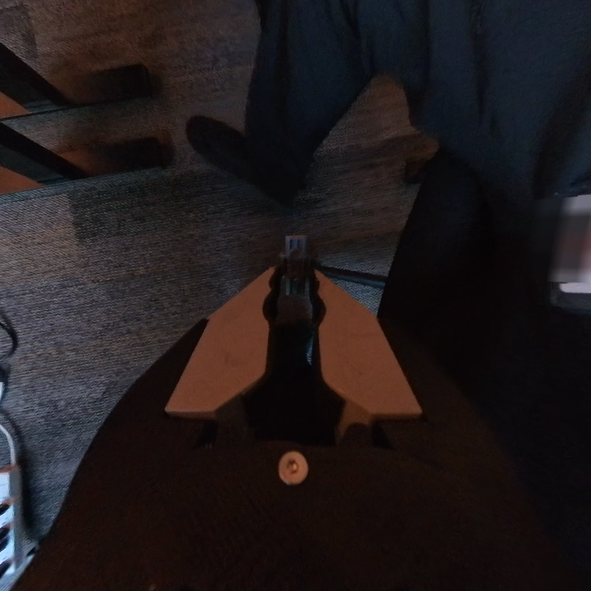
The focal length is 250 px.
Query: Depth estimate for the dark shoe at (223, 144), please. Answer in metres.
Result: 0.568
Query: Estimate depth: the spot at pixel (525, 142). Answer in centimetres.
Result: 14.6
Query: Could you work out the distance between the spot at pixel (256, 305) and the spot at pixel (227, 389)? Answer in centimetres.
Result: 4.0
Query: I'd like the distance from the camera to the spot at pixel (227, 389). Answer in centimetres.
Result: 6.9
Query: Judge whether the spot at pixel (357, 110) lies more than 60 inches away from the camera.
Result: No.
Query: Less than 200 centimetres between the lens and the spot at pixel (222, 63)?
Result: Yes.
